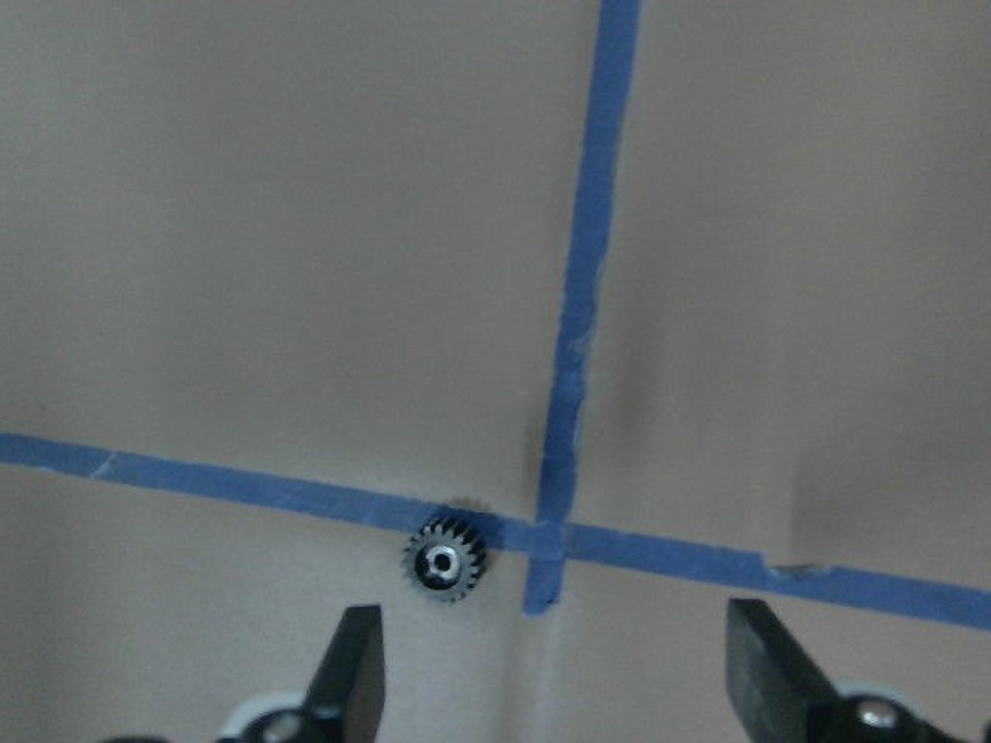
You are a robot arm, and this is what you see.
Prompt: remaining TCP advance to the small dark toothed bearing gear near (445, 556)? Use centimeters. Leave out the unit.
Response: 3.7

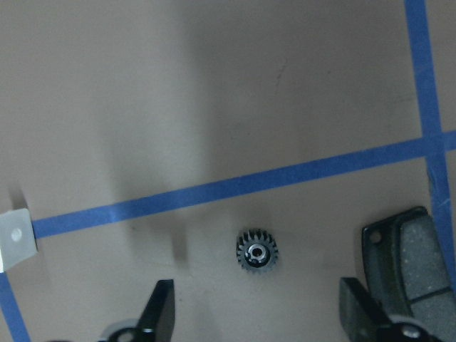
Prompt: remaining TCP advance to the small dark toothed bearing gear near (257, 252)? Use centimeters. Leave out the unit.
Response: 1.5

